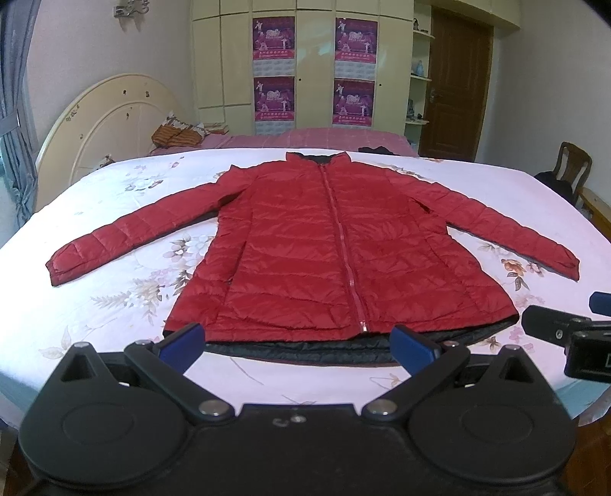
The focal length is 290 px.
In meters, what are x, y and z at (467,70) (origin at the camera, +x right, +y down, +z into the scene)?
(1.874, -2.089, 2.245)

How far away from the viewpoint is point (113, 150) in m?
1.305

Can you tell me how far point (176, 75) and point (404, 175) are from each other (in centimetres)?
214.3

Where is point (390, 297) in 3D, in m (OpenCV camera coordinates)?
(0.116, 0.051, 0.348)

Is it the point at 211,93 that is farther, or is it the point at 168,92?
the point at 211,93

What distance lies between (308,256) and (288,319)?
0.131 metres

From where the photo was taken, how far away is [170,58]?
1.683 meters

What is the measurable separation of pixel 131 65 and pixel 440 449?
2.086 meters

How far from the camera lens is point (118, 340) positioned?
0.301m

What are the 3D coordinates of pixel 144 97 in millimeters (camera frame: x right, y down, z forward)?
(-1032, -1071, 1484)

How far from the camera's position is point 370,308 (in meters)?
0.325

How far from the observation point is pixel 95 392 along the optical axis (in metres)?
0.055

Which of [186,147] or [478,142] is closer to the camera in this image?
[186,147]

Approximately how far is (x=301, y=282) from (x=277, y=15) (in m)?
2.586

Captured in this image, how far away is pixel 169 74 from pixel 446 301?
238.0 cm

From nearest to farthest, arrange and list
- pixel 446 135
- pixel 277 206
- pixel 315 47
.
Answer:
pixel 277 206, pixel 315 47, pixel 446 135

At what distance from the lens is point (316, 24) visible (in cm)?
187.0

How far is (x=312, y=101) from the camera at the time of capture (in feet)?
7.720

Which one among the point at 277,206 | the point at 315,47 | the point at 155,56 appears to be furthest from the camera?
the point at 315,47

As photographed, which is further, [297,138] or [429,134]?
[429,134]

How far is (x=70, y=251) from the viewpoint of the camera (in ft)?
1.344

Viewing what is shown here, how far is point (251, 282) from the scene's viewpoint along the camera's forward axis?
1.224 ft

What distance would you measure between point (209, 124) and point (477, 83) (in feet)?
9.787
